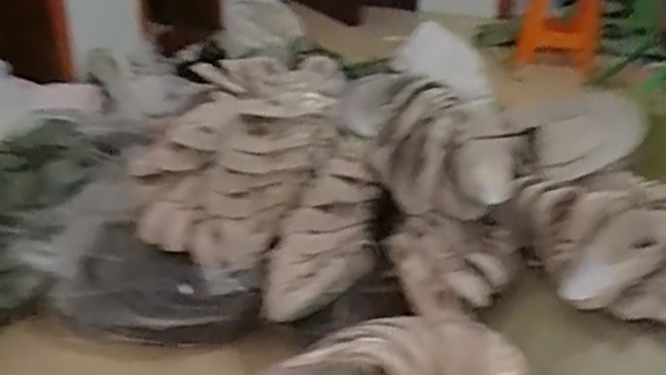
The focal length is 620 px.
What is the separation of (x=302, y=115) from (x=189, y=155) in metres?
0.227

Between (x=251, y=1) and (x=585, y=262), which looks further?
(x=251, y=1)

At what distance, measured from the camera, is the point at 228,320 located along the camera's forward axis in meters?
1.174

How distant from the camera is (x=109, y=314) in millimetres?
1169

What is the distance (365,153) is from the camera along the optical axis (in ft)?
4.063

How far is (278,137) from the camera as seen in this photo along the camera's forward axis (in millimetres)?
1157

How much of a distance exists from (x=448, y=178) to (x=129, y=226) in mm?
617

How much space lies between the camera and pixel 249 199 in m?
1.174

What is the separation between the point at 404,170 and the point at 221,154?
354 millimetres

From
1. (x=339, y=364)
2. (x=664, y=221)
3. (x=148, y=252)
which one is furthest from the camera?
(x=148, y=252)

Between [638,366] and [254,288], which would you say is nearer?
[638,366]

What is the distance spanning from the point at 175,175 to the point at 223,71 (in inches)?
12.96

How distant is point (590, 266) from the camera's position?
1.062m

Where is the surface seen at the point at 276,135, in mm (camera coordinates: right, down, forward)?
(-105, -97, 1156)

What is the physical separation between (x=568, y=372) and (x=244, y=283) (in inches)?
23.08

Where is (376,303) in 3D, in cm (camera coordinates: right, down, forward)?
(8.4, 22.6, 121.3)

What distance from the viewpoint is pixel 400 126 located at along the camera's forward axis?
4.049 feet

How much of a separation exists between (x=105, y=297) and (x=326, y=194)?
45.9 centimetres

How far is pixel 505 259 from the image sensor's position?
1191mm

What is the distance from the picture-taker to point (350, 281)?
120.4cm

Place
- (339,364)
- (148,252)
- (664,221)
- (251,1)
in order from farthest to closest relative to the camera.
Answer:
(251,1) > (148,252) > (664,221) > (339,364)

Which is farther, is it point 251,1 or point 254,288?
point 251,1

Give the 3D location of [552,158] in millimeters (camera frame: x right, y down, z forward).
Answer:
(437, -57, 1244)
